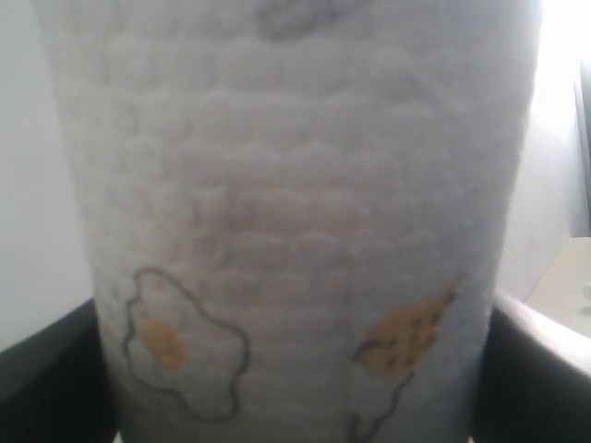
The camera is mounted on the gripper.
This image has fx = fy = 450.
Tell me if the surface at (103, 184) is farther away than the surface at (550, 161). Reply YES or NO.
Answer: NO
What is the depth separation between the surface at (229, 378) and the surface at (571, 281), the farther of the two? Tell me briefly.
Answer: 120.9 centimetres more distance.
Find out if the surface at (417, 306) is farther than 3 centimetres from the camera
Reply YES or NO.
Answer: YES
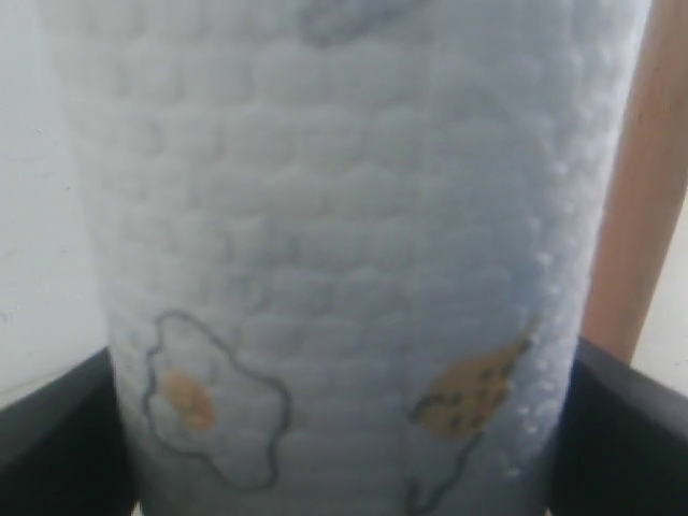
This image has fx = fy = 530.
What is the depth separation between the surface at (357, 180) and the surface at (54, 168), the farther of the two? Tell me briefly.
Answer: 22.6 centimetres more distance.
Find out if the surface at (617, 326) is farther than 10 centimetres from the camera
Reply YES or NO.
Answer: YES
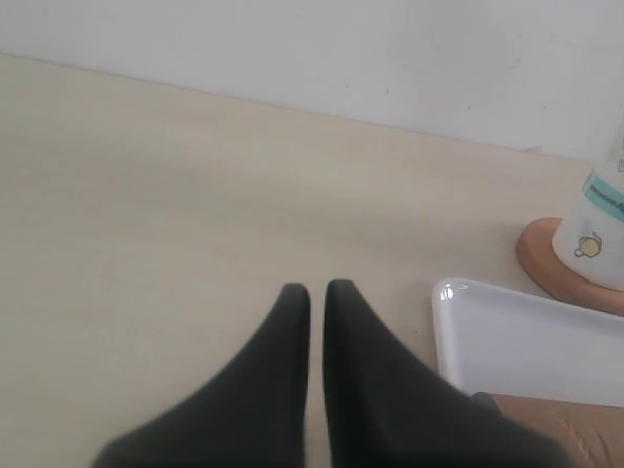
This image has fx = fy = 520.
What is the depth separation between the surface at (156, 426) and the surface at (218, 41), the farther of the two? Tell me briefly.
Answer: 55.1 centimetres more distance.
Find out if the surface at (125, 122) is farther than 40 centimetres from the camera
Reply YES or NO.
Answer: YES
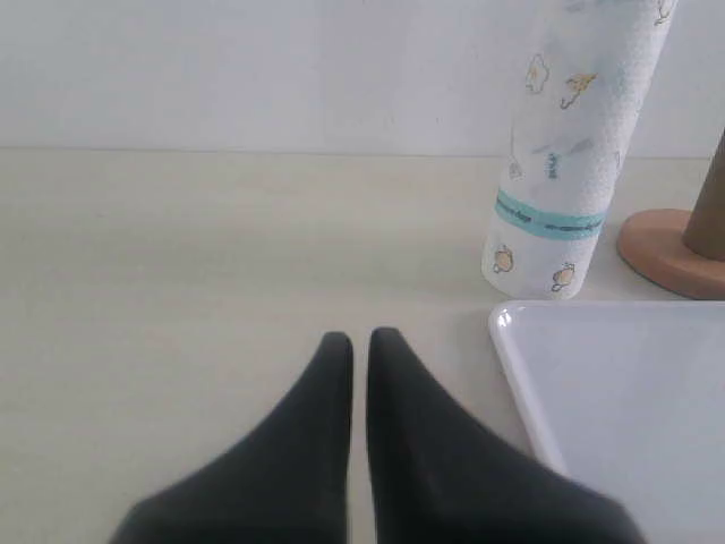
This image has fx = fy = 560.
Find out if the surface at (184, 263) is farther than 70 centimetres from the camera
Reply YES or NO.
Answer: NO
